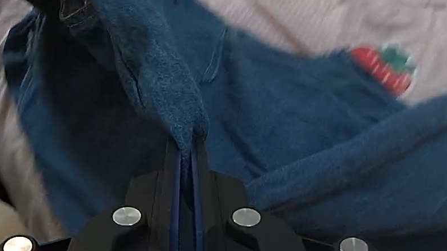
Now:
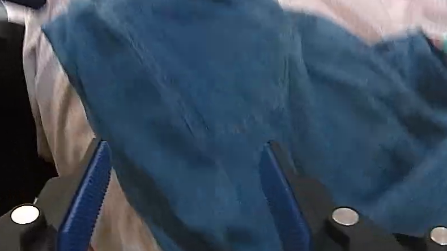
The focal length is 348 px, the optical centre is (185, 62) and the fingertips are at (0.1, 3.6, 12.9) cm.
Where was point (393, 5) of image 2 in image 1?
[331, 14]
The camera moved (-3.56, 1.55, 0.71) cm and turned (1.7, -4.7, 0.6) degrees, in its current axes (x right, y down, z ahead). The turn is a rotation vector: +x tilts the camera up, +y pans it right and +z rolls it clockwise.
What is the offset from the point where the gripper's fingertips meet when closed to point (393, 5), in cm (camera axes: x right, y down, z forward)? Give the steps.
Same point in image 1: (331, 14)
Lens distortion: too large to triangulate
Depth ≈ 27.2 cm
Right of the camera ≈ 18.9 cm
Down from the camera ≈ -5.1 cm
From the fingertips = (right, down, depth) - fingertips = (18.9, -5.1, 27.2) - (0.1, 3.6, 12.9) = (18.8, -8.7, 14.3) cm
Between the fingers? no
